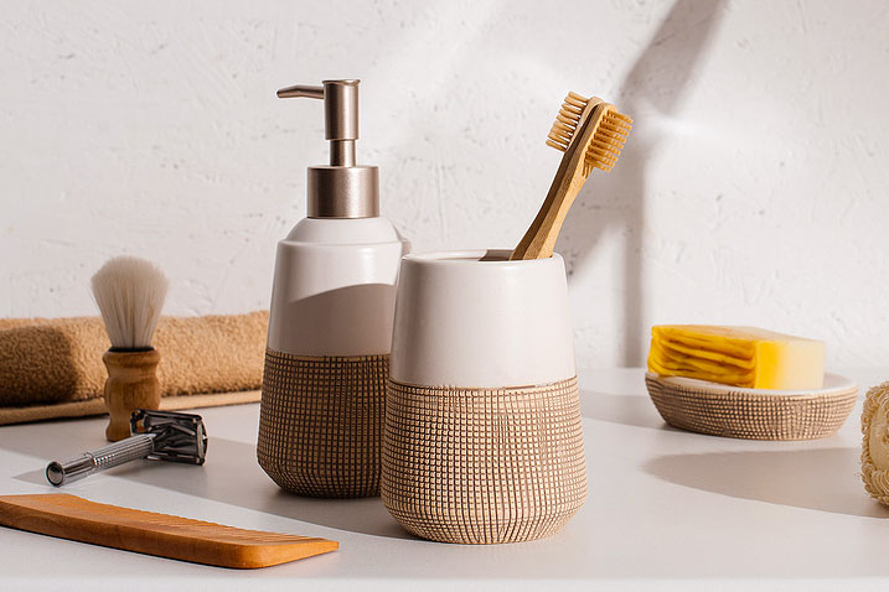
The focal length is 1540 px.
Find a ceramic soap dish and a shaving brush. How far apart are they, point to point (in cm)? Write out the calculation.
Ceramic soap dish: pixel (751, 408), depth ≈ 80.7 cm
Shaving brush: pixel (130, 336), depth ≈ 80.4 cm
Gap in the image plane ≈ 32.7 cm
Depth gap = 80.7 - 80.4 = 0.3 cm
Straight-line distance = √(gap in the image plane² + depth gap²) = √(32.7² + 0.3²) = 32.7 cm
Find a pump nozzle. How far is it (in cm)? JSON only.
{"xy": [342, 169], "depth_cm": 69.9}
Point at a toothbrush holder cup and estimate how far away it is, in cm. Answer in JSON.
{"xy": [482, 399], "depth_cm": 60.5}
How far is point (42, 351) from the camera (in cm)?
86.5
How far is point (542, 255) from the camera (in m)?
0.630
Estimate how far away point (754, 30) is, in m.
1.051
